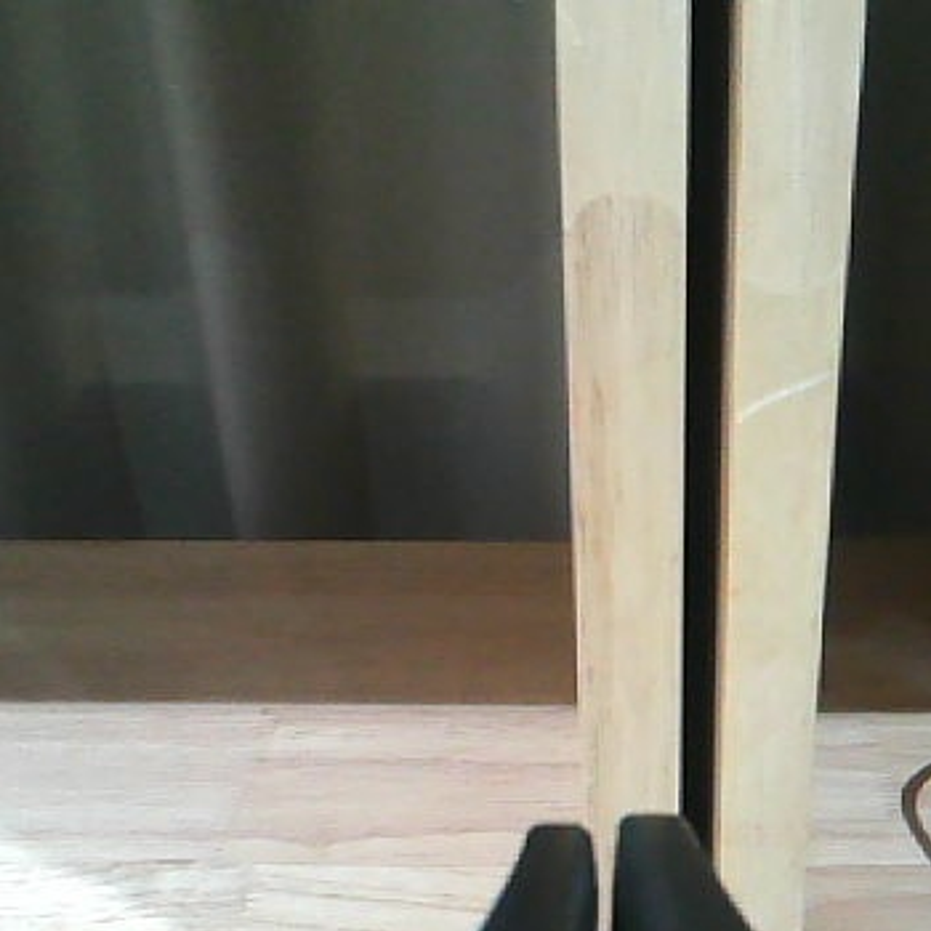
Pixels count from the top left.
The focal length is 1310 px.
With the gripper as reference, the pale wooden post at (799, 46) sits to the right.
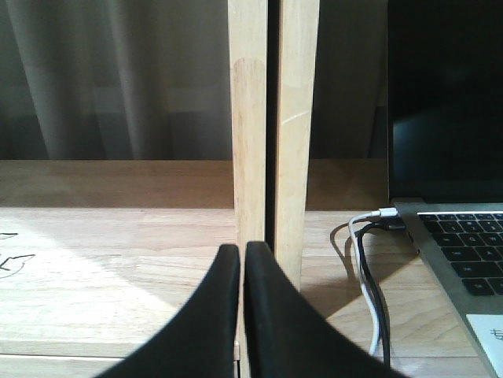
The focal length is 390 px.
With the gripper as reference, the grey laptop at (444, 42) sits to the right.
